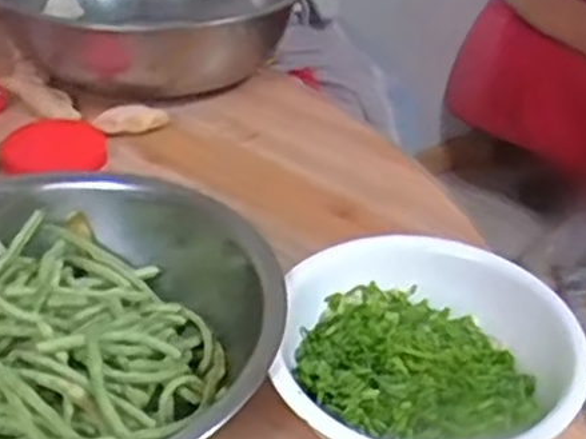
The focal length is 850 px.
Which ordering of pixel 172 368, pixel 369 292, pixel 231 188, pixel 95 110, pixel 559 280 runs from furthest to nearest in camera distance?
pixel 559 280, pixel 95 110, pixel 231 188, pixel 369 292, pixel 172 368

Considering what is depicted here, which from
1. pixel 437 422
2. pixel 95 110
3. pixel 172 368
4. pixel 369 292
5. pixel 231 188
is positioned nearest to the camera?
pixel 437 422

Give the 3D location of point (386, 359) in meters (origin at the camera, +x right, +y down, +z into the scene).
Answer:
(0.055, 0.082, 0.494)

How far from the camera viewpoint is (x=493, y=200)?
1903 mm

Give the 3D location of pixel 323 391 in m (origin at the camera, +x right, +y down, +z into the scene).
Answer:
(0.018, 0.099, 0.490)

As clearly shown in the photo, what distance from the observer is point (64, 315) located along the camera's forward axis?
53.7 centimetres

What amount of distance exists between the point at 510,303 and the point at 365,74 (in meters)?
0.764

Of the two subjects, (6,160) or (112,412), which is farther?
(6,160)

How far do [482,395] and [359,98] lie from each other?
2.523 feet

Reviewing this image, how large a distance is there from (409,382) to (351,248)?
13.8cm

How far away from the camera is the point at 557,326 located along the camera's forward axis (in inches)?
20.54

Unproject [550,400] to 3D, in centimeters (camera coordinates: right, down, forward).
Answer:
(15.6, 11.0, 50.8)

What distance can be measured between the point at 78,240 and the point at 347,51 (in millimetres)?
747

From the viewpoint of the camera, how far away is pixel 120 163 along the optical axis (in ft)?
2.552

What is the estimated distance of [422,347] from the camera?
0.494 m

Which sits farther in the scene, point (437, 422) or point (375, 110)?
point (375, 110)

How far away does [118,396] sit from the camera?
491mm

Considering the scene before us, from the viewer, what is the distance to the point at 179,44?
814 millimetres

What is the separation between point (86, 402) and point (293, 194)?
1.006 feet

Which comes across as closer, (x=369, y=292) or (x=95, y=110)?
(x=369, y=292)

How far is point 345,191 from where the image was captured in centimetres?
73.9

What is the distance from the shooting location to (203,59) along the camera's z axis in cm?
85.0

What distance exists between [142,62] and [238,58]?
0.399 feet
